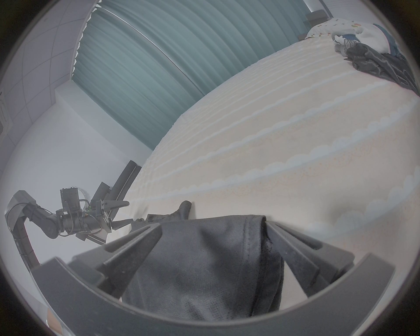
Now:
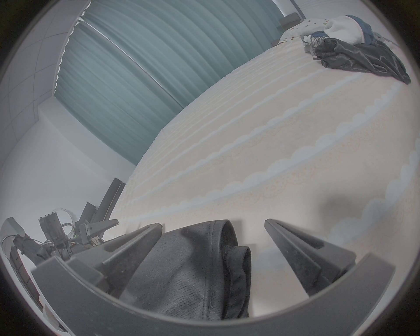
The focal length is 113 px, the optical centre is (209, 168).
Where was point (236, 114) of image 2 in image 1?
[270, 101]
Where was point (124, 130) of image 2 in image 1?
[143, 114]
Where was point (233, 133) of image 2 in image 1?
[271, 118]
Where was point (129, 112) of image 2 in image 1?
[149, 97]
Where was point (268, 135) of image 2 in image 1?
[307, 121]
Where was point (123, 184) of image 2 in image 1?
[139, 166]
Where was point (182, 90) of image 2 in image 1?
[204, 77]
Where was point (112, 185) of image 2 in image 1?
[128, 167]
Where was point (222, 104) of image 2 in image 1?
[252, 91]
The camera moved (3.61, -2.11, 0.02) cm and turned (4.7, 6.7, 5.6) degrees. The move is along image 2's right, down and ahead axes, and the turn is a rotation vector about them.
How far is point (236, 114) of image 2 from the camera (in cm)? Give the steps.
Same point in image 1: (270, 101)
Lens distortion: too large to triangulate
Estimated depth ~ 23.4 cm
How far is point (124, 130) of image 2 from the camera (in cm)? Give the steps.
Same point in image 1: (143, 114)
Lens distortion: too large to triangulate
Estimated depth ~ 155.6 cm
